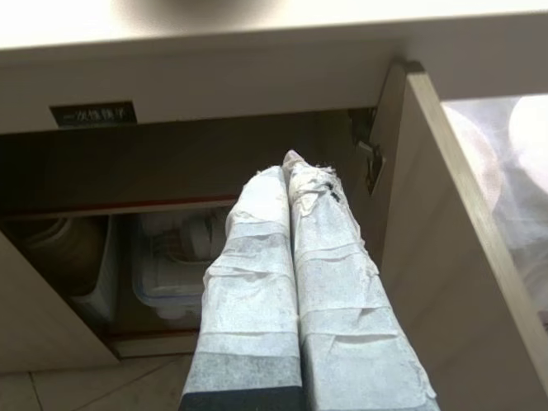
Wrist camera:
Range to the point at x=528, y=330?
It's about 30.2 centimetres away.
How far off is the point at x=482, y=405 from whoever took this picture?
Estimated at 35.6 centimetres.
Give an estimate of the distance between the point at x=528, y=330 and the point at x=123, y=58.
31.0 centimetres or so.
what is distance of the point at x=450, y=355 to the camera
That's 39.1 centimetres.
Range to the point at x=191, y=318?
Its depth is about 105.0 centimetres.
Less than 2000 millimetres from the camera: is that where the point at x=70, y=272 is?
yes
